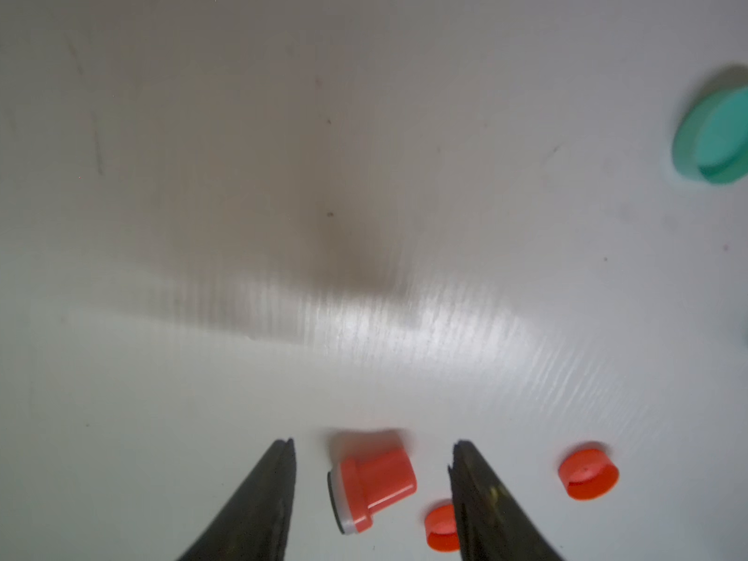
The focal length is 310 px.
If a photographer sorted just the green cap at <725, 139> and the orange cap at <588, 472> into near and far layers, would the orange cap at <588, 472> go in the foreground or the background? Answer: the background
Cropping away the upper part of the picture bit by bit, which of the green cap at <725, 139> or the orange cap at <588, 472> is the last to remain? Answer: the orange cap
